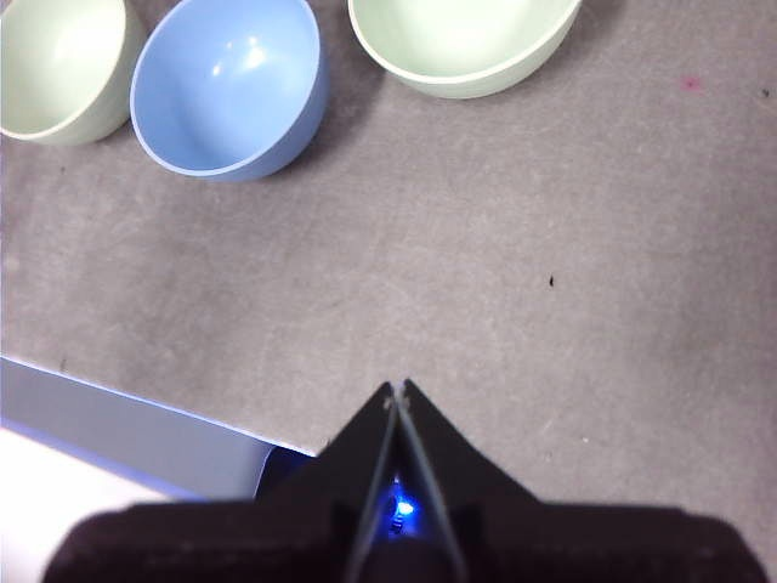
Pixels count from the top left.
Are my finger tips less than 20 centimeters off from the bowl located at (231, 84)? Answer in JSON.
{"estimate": false}
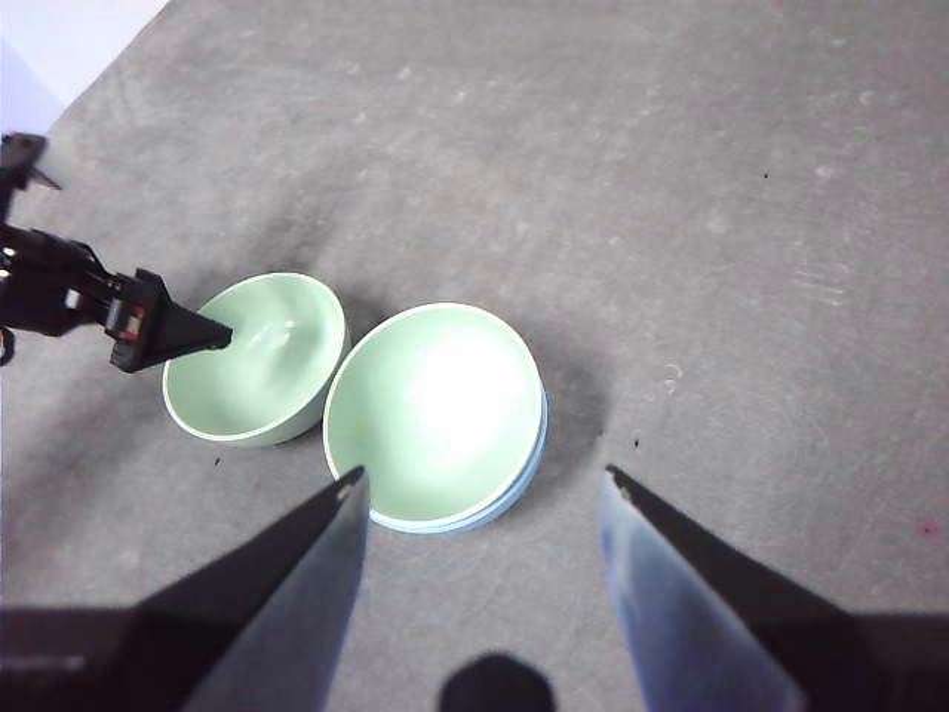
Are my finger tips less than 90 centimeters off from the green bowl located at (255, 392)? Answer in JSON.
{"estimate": true}
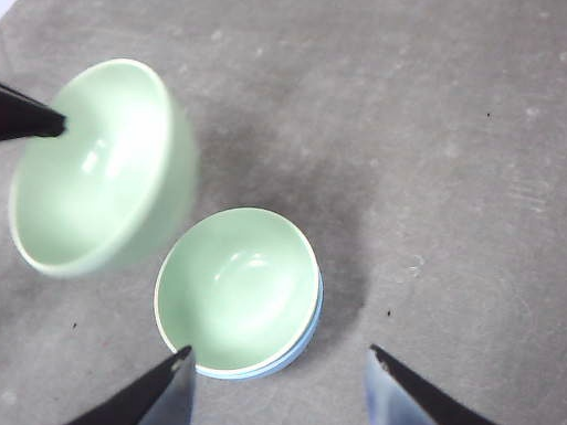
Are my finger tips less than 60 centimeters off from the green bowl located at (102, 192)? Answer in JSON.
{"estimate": true}
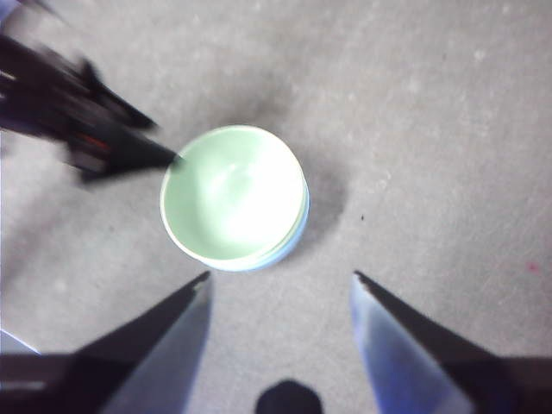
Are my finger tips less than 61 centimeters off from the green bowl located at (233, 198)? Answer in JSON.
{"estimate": true}
